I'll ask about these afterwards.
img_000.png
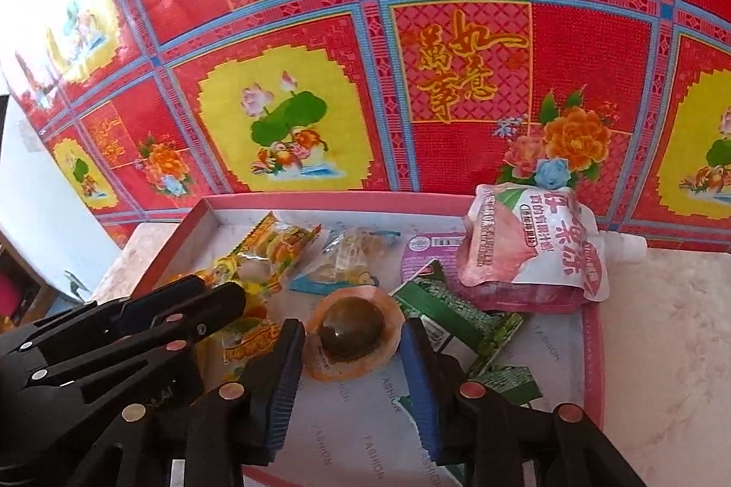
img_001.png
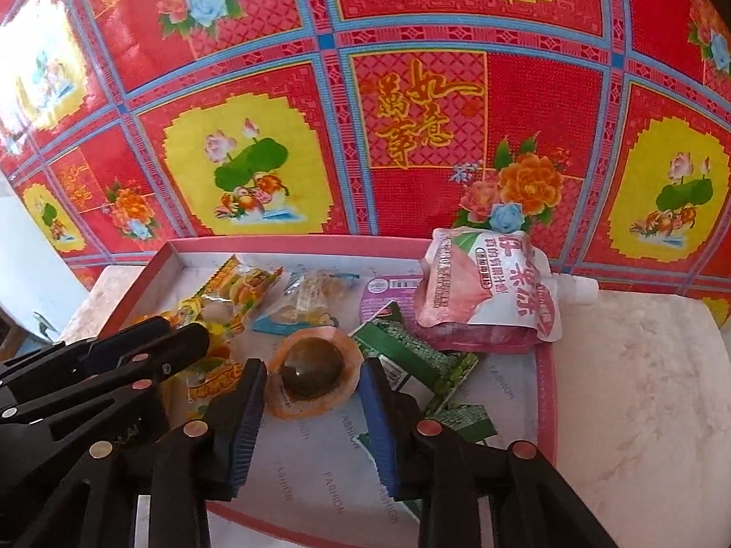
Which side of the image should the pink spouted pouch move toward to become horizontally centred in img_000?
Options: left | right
left
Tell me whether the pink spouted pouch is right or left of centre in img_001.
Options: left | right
right
